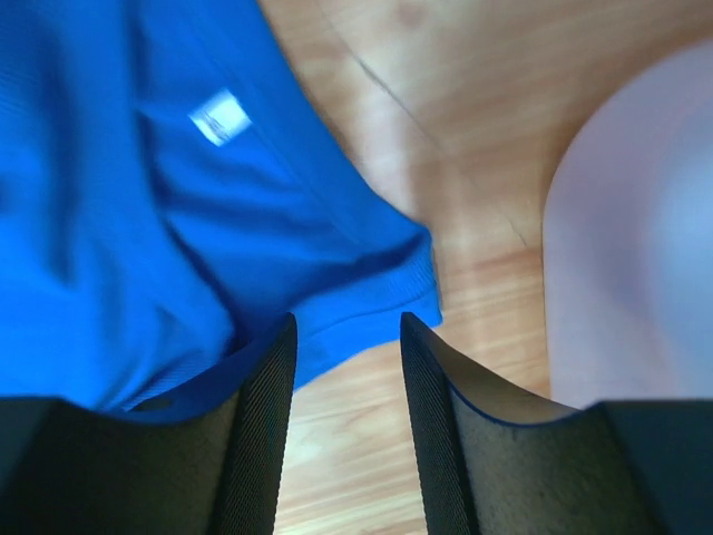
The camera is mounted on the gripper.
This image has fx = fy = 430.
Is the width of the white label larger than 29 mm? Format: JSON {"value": false}
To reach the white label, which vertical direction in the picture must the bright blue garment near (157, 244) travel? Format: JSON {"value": "up"}
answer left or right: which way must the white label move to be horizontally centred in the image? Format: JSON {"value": "right"}
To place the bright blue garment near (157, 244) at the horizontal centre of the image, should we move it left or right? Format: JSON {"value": "right"}
